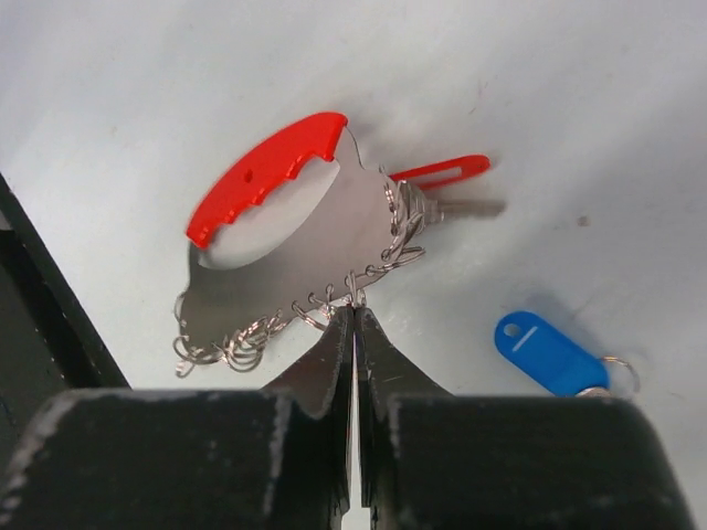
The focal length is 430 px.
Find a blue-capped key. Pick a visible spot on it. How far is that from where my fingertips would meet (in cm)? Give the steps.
Where the fingertips would meet: at (354, 316), depth: about 14.9 cm
Blue-capped key: at (526, 339), depth: about 17.3 cm
Ahead = object depth - fingertip depth = 17.3 - 14.9 = 2.4 cm
Right of the fingertips: about 6.9 cm
Down from the fingertips: about 1.2 cm
Straight-line distance = sqrt(ahead^2 + right^2 + down^2) = sqrt(2.4^2 + 6.9^2 + 1.2^2) = 7.4 cm
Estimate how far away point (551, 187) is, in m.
0.175
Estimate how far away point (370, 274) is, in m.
0.176
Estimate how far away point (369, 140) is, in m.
0.203
